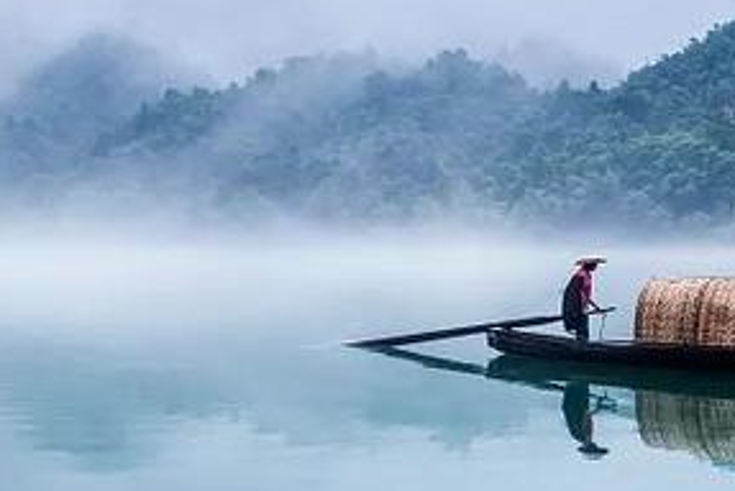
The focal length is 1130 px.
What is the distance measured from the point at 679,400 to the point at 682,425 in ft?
7.24

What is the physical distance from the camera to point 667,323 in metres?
18.5

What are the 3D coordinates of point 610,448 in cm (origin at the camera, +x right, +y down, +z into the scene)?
(304, 253, 1396)

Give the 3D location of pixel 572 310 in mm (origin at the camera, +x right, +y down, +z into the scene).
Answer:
(3828, 1213, 20848)

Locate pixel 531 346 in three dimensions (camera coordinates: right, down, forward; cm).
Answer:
(304, 186, 2068)

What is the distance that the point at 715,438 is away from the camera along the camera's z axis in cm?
1435

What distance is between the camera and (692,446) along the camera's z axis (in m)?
14.0

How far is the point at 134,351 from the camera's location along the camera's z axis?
2566 centimetres

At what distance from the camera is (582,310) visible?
20.7m

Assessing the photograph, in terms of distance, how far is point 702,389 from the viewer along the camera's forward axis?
18.1m

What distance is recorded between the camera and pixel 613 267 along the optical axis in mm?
63905

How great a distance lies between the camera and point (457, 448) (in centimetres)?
1440

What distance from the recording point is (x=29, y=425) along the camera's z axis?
16.6m

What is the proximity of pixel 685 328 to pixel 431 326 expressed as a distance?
12308mm
